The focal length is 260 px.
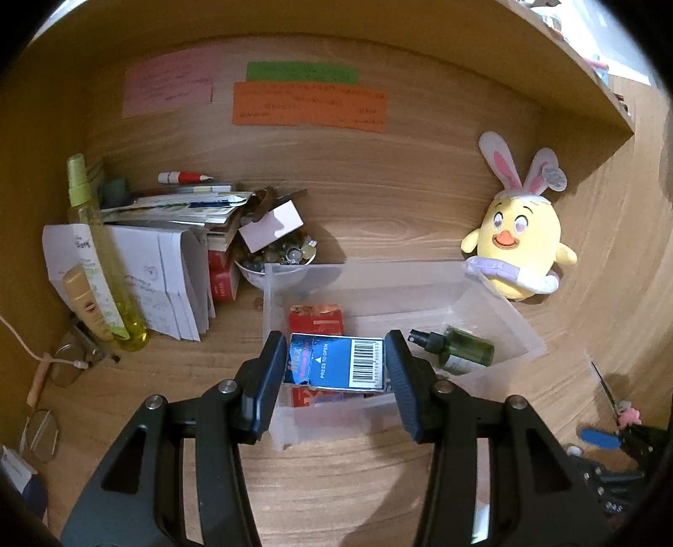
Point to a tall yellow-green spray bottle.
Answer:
(99, 261)

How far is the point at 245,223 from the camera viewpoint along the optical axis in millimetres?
288

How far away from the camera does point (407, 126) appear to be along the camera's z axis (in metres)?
0.319

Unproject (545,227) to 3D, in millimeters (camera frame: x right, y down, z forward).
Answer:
(311, -66, 289)

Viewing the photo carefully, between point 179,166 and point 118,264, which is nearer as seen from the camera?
point 118,264

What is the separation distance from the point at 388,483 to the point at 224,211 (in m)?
0.280

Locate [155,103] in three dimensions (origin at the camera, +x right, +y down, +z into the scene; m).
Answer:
(-0.249, -0.231, 0.231)

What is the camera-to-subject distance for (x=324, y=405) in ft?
0.457

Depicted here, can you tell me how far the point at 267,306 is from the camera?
0.205m

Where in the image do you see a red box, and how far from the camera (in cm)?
(316, 322), 26.2 cm

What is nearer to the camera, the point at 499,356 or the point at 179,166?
the point at 499,356

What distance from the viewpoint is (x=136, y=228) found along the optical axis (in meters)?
0.181

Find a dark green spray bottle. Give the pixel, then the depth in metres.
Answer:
[459, 349], 0.232 metres

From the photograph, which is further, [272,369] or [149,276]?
[149,276]

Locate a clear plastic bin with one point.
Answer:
[496, 307]

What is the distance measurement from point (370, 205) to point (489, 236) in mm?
201

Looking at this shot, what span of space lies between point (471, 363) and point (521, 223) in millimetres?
231

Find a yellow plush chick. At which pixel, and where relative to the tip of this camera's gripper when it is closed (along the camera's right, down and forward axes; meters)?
(517, 248), offset (0.267, -0.069, 0.181)

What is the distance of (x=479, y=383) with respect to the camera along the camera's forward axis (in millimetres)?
182

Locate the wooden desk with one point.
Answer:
[358,497]

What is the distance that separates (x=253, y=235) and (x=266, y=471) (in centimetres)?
24.6

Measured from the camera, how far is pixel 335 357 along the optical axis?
0.120m

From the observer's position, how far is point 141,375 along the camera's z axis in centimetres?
19.9
